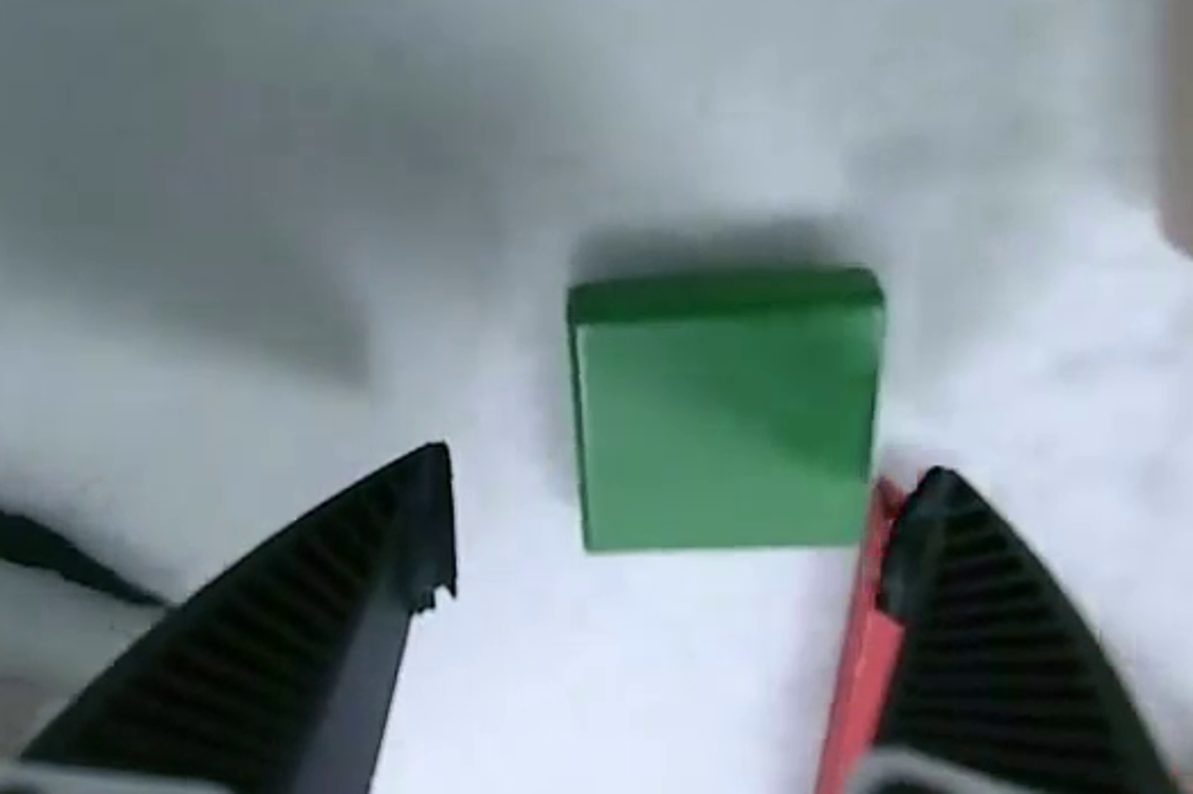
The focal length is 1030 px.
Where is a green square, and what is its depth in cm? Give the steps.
Pixel: (724, 384)
Opposite edges: (575, 413), (874, 405)
Size in the image = √((874 − 575)² + (413 − 405)²) = 299 px
Real size ≈ 3.8 cm
Distance = focal length × real size ÷ size in the image = 1030 × 3.8 ÷ 299 = 13.1 cm
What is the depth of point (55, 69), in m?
0.123
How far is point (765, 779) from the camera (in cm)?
17.7
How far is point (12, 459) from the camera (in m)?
0.148
